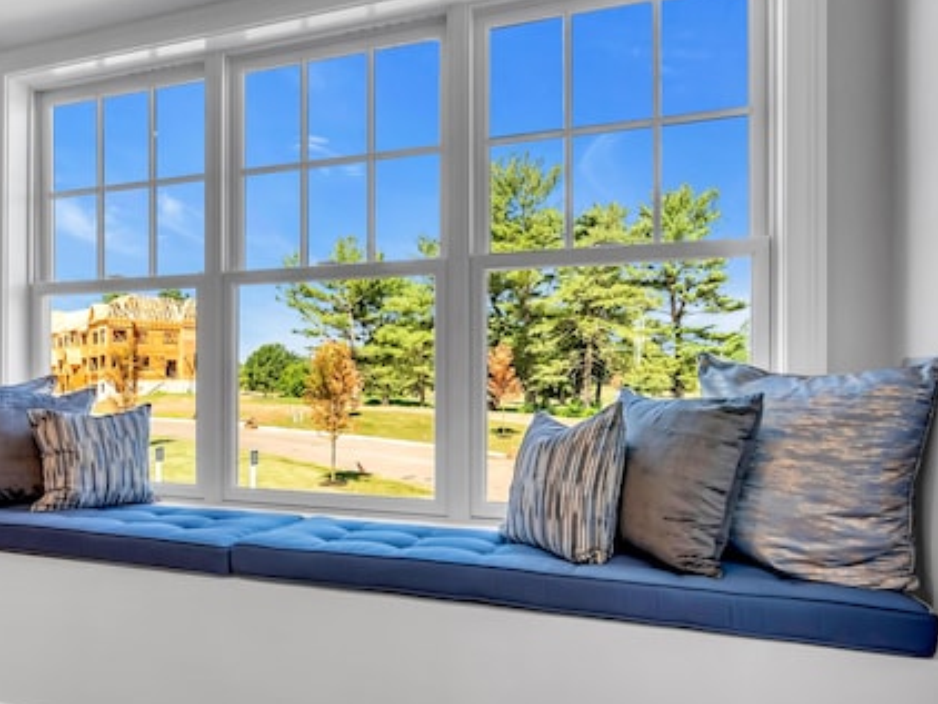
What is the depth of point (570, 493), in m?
1.707
